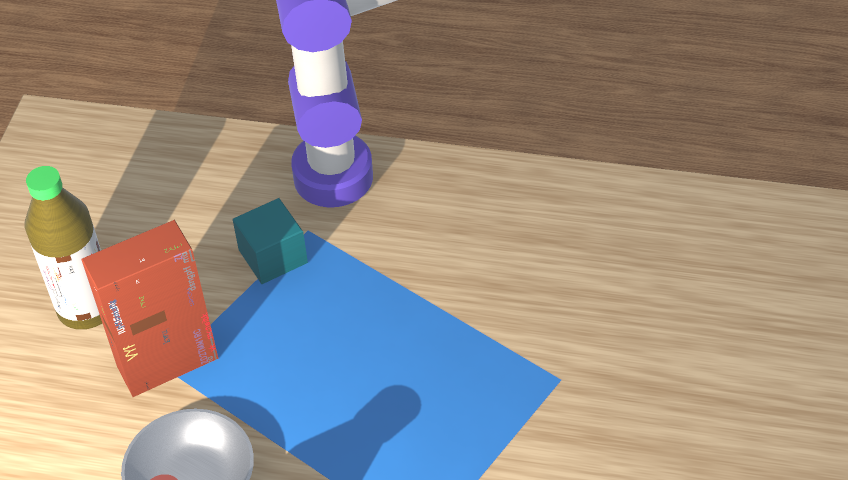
point (124, 314) observed depth: 1.32 meters
the bottle at pixel (62, 247) camera depth: 1.37 meters
nearer to lens (point (168, 294) / point (314, 193)): Point (168, 294)
the cube at pixel (270, 240) observed depth: 1.46 meters
distance point (109, 233) to point (162, 210): 0.06 meters
far object point (109, 233) vs the box at pixel (152, 307): Point (109, 233)
estimated depth of point (346, 137): 1.48 meters
point (162, 210) depth value: 1.56 meters
